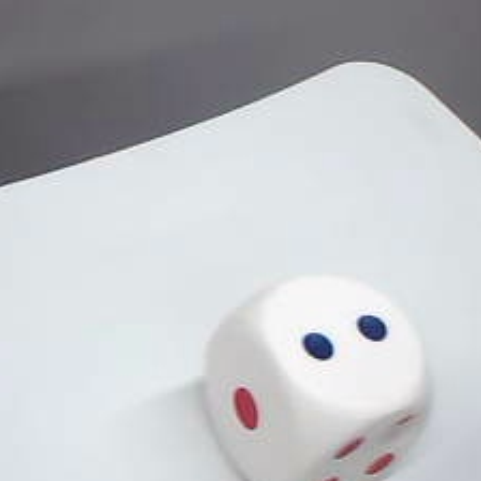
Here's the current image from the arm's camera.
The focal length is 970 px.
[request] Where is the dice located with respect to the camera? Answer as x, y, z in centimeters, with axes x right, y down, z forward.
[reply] (3.6, 7.8, 42.2)
